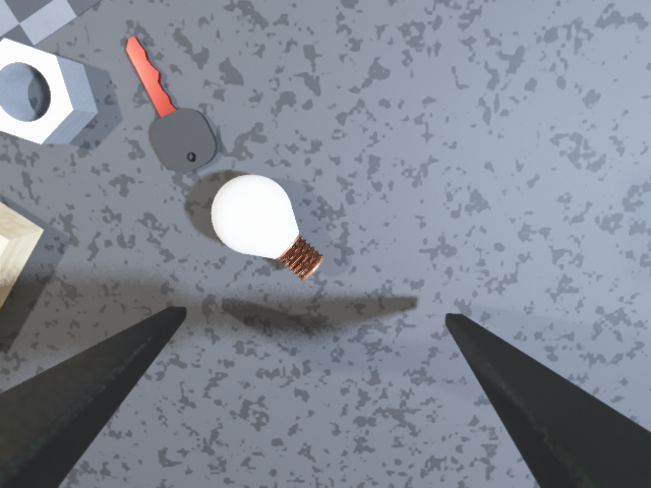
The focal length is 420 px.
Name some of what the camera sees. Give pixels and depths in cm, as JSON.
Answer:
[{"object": "nut", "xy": [65, 95], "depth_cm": 15.2}, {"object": "key", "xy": [174, 122], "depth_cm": 16.6}, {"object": "bulb", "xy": [262, 224], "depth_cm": 14.9}]

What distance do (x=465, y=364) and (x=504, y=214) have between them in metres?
0.071

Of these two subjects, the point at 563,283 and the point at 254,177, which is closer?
the point at 254,177

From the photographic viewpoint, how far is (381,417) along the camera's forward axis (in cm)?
20.0

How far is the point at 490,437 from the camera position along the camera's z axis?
201 mm

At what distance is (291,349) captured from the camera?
193 mm

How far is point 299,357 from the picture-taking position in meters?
0.194

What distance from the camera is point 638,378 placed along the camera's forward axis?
19.2 cm

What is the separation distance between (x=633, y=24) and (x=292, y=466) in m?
0.238

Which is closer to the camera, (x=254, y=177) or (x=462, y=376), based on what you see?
(x=254, y=177)

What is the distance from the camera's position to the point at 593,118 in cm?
16.6

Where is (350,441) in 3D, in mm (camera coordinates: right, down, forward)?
(12, 96, 204)

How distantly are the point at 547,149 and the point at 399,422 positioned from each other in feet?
0.453

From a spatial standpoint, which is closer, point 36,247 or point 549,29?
point 549,29

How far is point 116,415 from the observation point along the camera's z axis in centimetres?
20.3

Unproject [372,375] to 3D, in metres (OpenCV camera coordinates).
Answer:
(0.022, 0.061, 0.195)

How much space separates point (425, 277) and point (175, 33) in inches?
5.56

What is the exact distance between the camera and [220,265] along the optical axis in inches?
7.25
